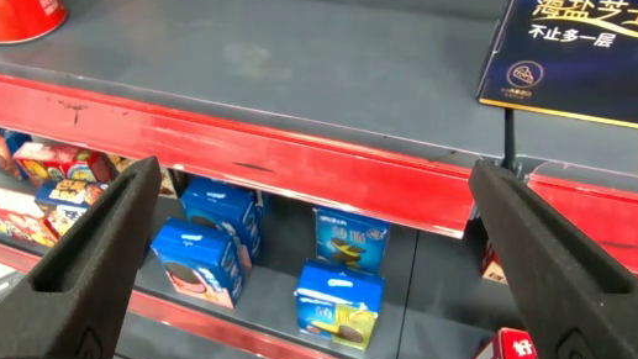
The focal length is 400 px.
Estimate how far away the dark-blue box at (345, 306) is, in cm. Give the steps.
Real size ≈ 10.4 cm
Edges: (295, 293), (378, 315)
Size in the image = √((378 - 295)² + (315 - 293)²) = 86 px
Distance from the camera = focal length × real size / size in the image = 400 × 10.4 / 86 = 48.4 cm
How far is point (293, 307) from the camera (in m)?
0.589
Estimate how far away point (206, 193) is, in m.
0.552
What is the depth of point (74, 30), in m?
0.339
